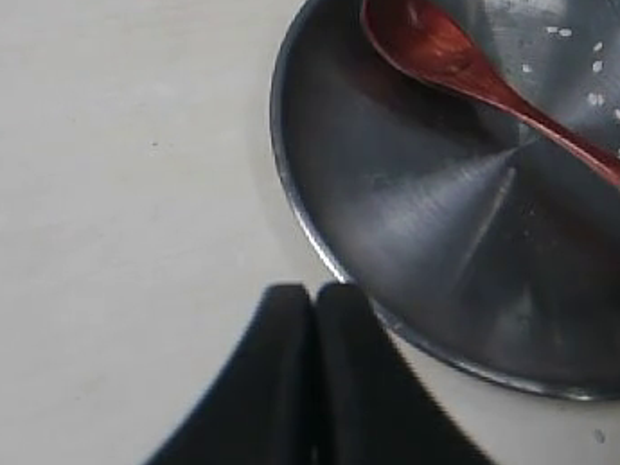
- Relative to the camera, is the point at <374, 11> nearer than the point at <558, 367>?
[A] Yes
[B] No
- [B]
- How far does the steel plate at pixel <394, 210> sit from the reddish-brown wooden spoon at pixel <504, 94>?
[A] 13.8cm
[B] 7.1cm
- [B]
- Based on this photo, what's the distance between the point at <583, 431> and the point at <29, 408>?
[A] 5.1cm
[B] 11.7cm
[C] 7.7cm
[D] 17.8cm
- [D]
